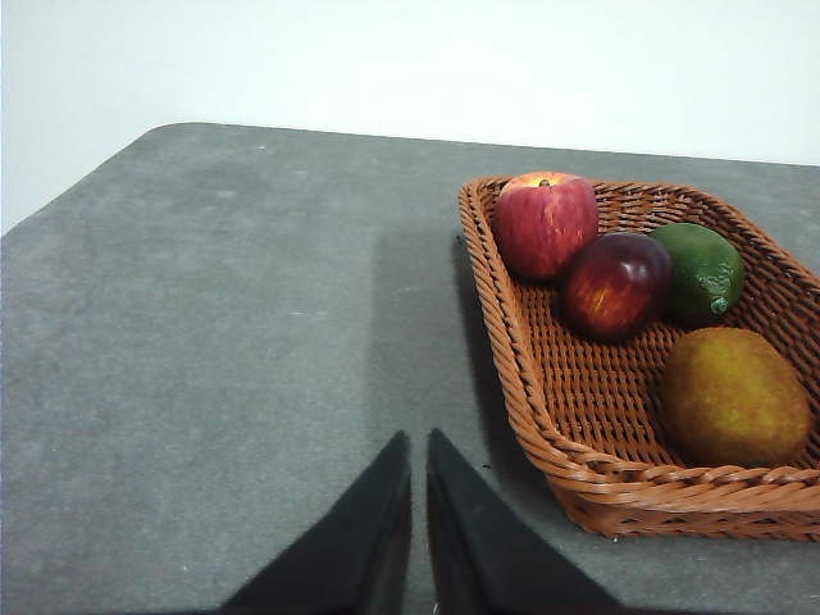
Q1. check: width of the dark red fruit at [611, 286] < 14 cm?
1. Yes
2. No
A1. 1

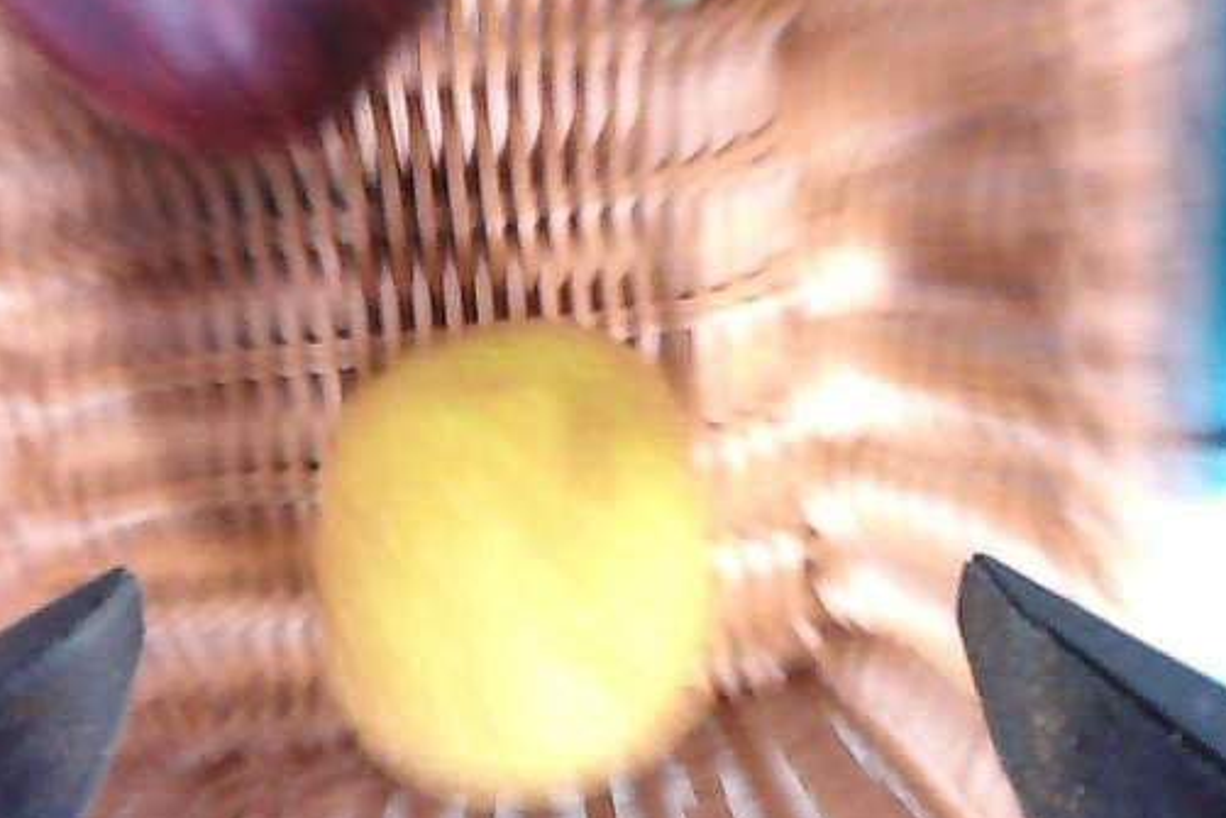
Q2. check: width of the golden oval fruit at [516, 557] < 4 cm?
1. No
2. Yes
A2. 1

